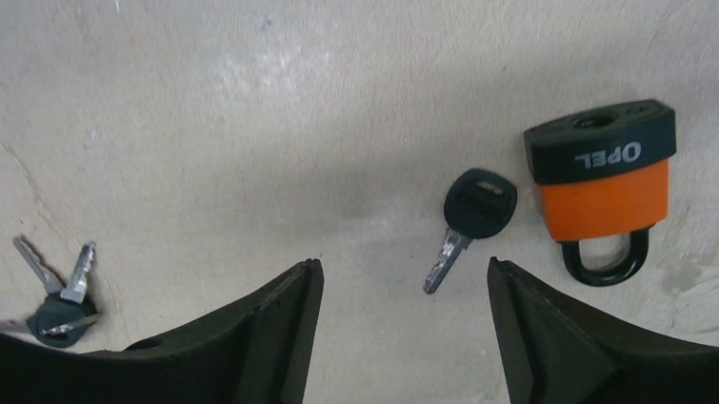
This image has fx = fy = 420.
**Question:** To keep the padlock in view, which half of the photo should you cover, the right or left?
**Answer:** left

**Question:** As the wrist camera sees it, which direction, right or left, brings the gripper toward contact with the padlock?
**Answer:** right

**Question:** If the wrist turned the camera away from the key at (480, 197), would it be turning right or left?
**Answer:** left

